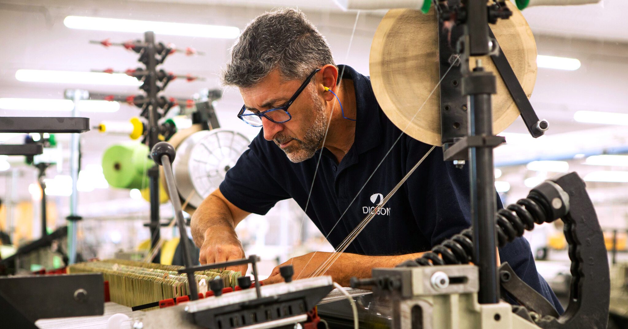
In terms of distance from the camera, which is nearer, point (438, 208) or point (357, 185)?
point (438, 208)

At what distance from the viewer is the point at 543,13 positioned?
404 centimetres

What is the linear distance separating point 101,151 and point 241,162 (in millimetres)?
10513

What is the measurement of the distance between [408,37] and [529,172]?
9.52 metres

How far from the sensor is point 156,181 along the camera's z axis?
272 centimetres

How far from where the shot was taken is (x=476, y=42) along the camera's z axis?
0.64m

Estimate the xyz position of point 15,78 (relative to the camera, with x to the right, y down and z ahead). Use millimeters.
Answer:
(-3815, -1103, 6363)

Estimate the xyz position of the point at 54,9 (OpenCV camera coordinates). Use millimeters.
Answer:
(-2440, -1463, 4691)

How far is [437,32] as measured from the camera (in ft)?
2.87

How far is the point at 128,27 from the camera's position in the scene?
4414 millimetres

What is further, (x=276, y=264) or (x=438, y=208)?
(x=276, y=264)

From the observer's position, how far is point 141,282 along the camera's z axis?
130 cm

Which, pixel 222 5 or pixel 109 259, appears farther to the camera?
pixel 222 5

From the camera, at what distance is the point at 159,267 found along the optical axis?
1459mm

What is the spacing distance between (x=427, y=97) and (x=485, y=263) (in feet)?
1.08

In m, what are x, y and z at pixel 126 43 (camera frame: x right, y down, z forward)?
(-0.98, -0.63, 2.60)

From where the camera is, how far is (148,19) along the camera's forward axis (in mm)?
4504

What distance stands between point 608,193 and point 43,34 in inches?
502

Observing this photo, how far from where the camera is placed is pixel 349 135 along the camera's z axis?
57.5 inches

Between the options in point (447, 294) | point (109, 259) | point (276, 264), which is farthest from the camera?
point (276, 264)

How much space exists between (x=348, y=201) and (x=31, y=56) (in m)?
5.56

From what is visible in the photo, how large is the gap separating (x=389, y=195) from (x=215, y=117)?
1822 millimetres

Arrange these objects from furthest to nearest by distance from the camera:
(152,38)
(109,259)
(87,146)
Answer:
(87,146) > (152,38) > (109,259)
